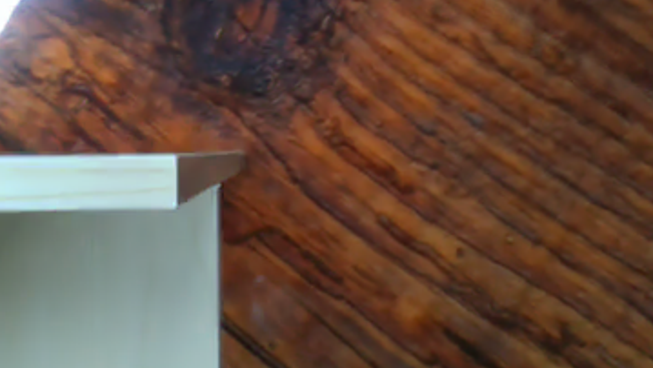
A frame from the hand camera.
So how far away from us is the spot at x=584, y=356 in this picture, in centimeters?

56.8 cm, roughly.

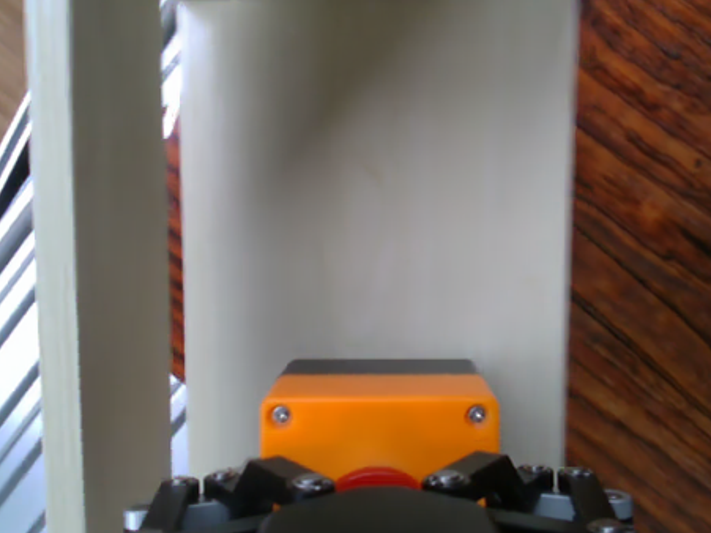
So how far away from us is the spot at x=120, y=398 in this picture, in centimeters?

25.1 cm, roughly.

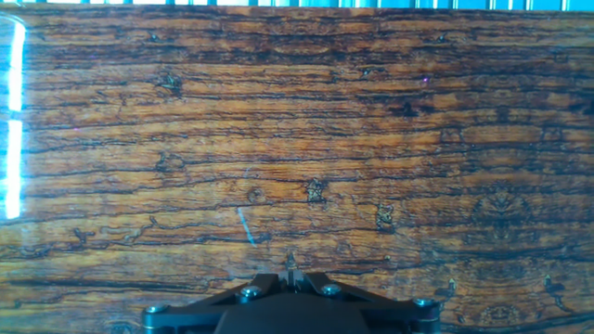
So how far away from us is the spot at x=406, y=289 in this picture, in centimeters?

43.9 cm, roughly.

